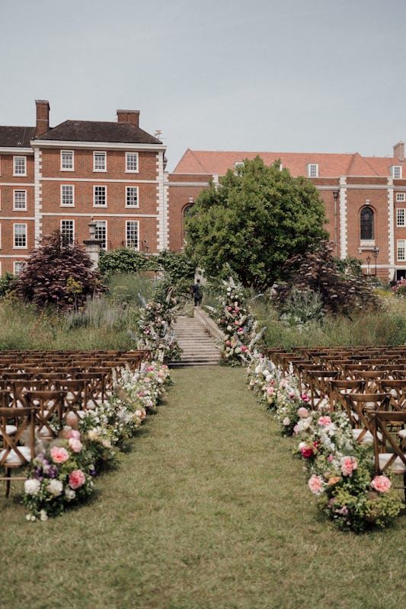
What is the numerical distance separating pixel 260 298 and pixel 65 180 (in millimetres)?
24508

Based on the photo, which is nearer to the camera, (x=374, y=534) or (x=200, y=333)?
(x=374, y=534)

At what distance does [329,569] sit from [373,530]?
0.97 meters

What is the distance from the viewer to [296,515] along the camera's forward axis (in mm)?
5508

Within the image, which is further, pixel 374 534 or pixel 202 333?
pixel 202 333

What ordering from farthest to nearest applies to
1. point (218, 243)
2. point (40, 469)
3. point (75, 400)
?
1. point (218, 243)
2. point (75, 400)
3. point (40, 469)

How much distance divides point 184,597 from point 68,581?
91 centimetres

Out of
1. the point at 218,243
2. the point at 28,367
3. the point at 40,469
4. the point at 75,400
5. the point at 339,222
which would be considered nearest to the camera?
the point at 40,469

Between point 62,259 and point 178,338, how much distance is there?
19.4ft

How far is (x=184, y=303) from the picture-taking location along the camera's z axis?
101ft

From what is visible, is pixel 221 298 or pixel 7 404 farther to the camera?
pixel 221 298

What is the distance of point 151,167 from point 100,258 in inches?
372

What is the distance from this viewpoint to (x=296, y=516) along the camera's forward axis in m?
5.49

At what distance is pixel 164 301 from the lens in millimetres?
18922

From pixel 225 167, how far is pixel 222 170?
692mm

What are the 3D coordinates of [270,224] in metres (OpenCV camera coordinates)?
(4.26, -5.06, 34.69)

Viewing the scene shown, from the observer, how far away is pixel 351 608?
3.79 metres

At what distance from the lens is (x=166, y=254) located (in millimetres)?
44312

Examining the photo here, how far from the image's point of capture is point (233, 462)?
731cm

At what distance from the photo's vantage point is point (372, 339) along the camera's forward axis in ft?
64.2

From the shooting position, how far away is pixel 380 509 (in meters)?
5.09

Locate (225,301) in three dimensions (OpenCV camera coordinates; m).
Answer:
(0.84, -0.10, 20.06)

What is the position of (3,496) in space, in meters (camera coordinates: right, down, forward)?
(-2.22, 2.14, 6.07)
